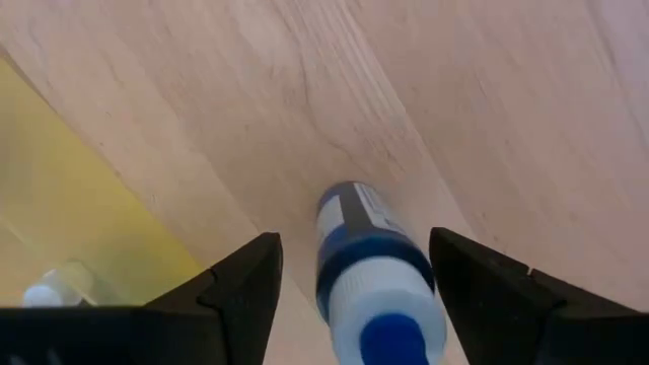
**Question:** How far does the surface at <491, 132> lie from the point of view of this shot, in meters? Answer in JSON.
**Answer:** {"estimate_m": 0.153}

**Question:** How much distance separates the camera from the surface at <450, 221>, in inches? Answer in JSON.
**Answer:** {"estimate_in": 6.4}

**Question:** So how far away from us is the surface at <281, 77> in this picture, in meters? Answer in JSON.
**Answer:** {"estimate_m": 0.146}

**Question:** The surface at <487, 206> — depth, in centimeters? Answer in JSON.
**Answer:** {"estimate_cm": 16.1}

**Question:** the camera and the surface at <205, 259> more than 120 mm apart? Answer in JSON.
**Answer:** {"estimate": true}

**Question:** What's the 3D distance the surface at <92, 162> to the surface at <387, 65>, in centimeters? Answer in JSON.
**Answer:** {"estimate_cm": 14.4}

